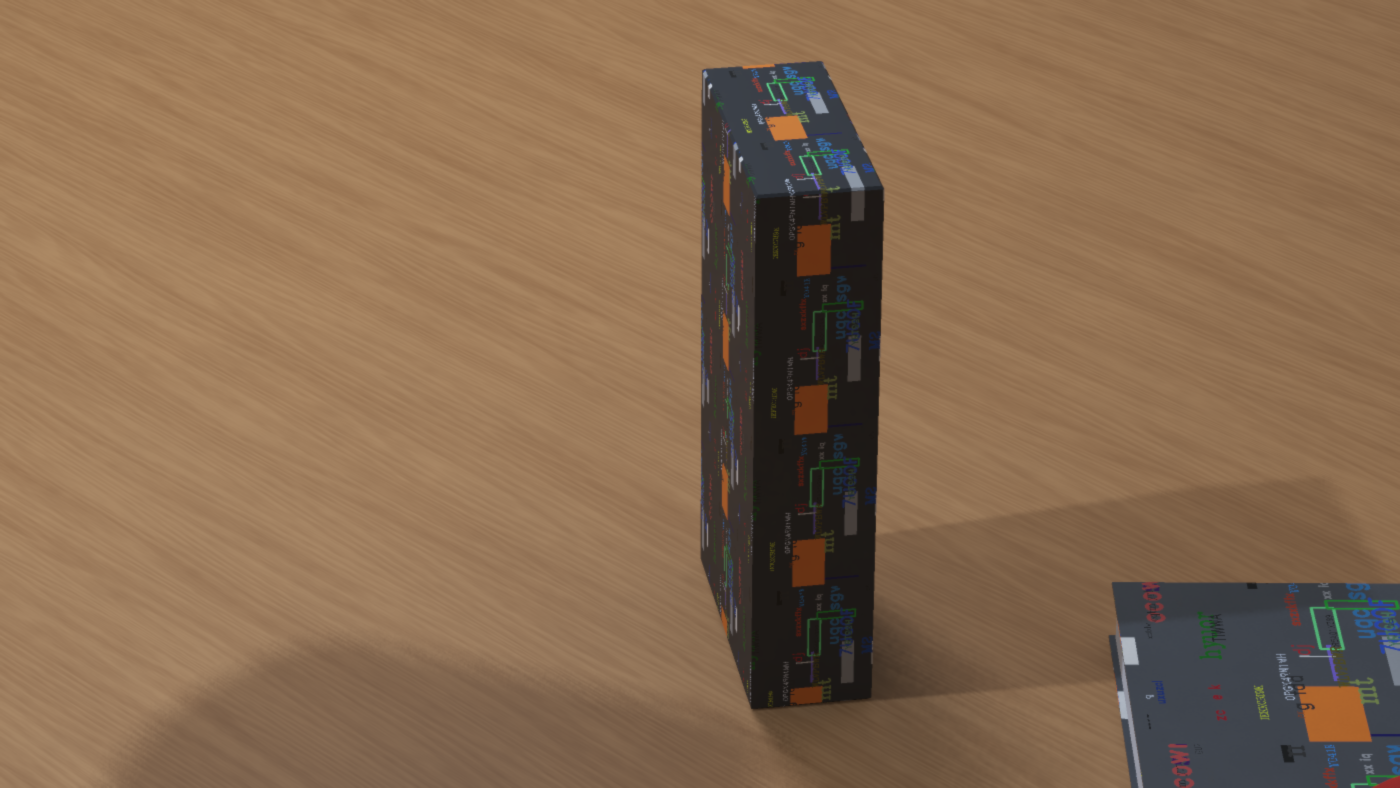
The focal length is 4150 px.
Of the spot at [689, 175] and the box located at [790, 380], the one with the larger depth is the spot at [689, 175].
Looking through the camera, the spot at [813, 532] is about 4 ft away.
Behind the spot at [718, 533], at a greater camera distance, sits the spot at [1261, 209], by 1 ft.
The spot at [821, 618] appears at a camera distance of 4 ft.
The spot at [1055, 451] has a depth from the camera of 5 ft.
